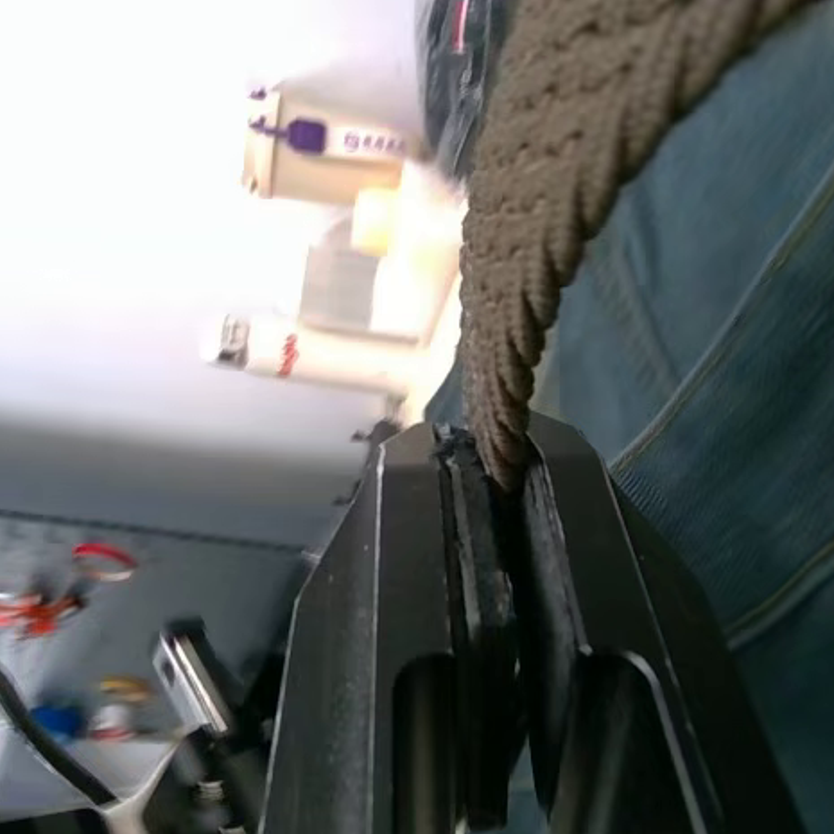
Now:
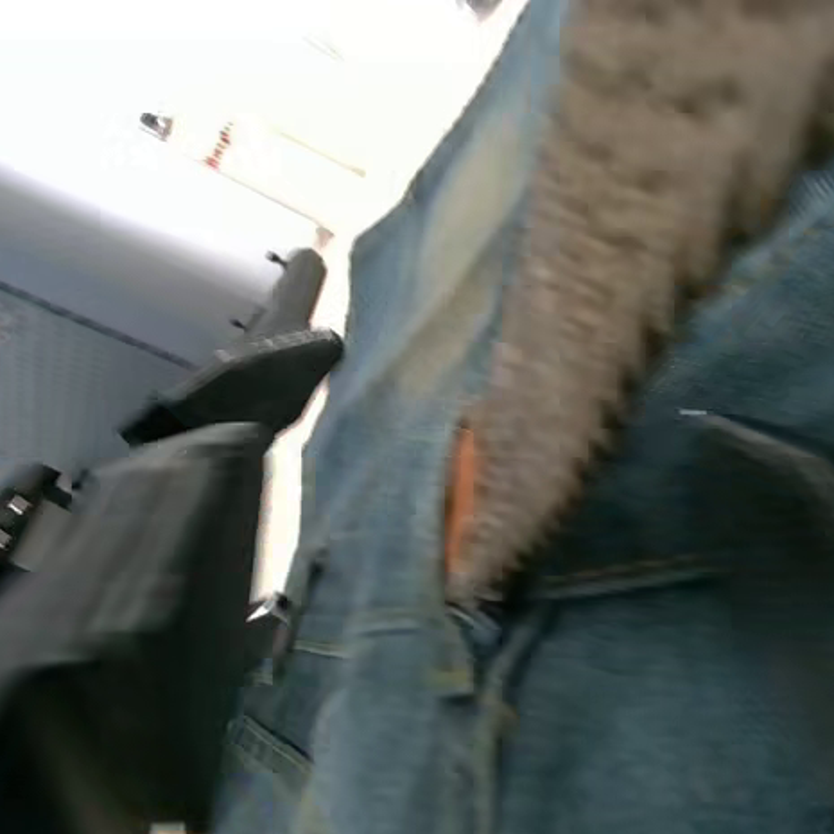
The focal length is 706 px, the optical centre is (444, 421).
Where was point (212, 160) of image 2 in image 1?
[281, 372]
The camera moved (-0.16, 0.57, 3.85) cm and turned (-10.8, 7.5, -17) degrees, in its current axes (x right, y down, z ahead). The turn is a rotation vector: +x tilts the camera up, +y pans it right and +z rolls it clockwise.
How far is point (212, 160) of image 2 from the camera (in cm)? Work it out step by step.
Same point in image 1: (281, 372)
Lens distortion: small
With the camera's turn undone = (281, 372) rotated by (10.8, -7.5, 17) degrees = (217, 168)
Shift in y = 168 − 160 = 8 px, too small to triangulate
Estimated depth ≈ 75.1 cm
